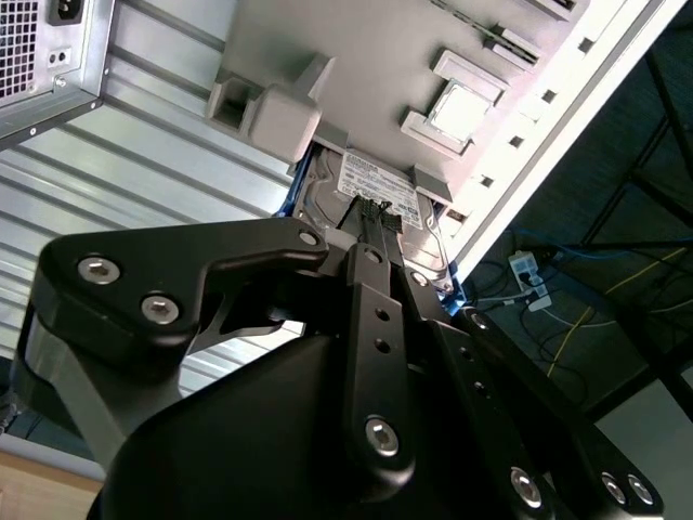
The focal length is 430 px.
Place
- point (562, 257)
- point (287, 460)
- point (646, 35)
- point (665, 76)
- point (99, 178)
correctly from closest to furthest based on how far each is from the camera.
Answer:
point (287, 460) → point (646, 35) → point (99, 178) → point (665, 76) → point (562, 257)

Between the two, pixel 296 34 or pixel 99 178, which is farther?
pixel 99 178

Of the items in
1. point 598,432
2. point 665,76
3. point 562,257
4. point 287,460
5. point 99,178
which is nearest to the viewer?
point 287,460

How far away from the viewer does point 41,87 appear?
28.8cm

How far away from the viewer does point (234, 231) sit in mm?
101

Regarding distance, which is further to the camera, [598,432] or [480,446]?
[598,432]

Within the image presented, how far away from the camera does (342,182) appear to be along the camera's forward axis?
0.277 metres

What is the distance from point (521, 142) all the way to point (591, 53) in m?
0.076

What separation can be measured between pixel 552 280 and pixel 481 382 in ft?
4.512

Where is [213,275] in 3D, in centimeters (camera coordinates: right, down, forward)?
(-2.7, 0.4, 8.7)

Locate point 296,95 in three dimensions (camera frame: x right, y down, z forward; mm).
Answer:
(-23, -78, 205)

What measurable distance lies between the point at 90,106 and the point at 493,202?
1.112 feet

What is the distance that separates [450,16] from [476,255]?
0.205 m

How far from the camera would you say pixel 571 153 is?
1149 mm

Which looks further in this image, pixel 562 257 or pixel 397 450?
pixel 562 257

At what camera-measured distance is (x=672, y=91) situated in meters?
1.057

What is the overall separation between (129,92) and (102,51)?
0.034 metres

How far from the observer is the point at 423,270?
240mm

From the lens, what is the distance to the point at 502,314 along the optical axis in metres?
1.452

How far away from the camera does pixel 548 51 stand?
30.2 cm

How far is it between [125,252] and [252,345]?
42.3cm

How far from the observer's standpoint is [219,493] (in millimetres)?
54

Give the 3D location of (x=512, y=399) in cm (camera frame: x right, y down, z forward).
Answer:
(4.0, 3.4, 10.3)
